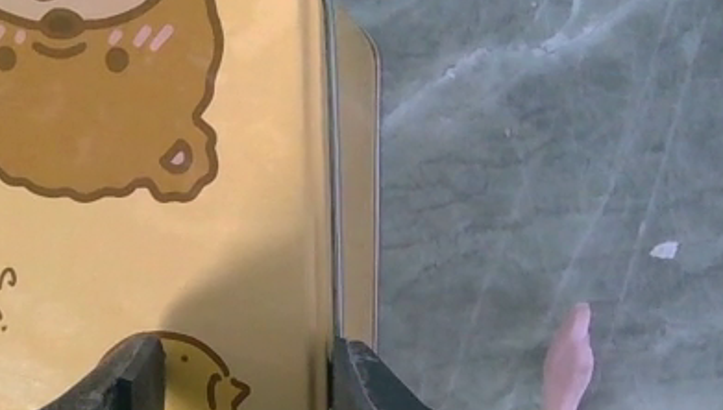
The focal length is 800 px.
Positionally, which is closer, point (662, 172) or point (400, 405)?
point (400, 405)

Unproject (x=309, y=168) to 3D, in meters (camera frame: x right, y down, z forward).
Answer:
(-0.010, -0.006, 0.142)

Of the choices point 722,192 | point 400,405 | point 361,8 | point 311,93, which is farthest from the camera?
point 361,8

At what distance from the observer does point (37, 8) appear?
0.472ft

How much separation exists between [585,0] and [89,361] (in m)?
0.140

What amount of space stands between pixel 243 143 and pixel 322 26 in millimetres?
25

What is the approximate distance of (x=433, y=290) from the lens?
20.4 cm

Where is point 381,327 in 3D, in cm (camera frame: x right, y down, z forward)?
(0.5, 3.2, 20.7)

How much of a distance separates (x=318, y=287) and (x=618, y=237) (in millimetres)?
85

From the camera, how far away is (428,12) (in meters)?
0.207

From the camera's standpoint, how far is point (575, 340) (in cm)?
17.6

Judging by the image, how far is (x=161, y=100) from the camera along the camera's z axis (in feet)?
0.470

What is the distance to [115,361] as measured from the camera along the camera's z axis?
0.126 meters

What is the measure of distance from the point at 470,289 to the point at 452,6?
2.77 inches

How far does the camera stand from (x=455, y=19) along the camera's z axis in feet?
0.674

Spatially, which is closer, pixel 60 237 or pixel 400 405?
pixel 400 405

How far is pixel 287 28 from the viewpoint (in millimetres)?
142

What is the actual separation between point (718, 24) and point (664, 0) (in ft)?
0.042

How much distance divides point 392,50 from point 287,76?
7.2 cm

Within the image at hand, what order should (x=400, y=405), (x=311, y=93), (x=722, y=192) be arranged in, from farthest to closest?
1. (x=722, y=192)
2. (x=311, y=93)
3. (x=400, y=405)

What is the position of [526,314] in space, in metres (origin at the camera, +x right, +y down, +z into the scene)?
(0.039, 0.027, 0.199)

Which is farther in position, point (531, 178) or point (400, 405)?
point (531, 178)

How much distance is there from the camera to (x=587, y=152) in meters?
0.197
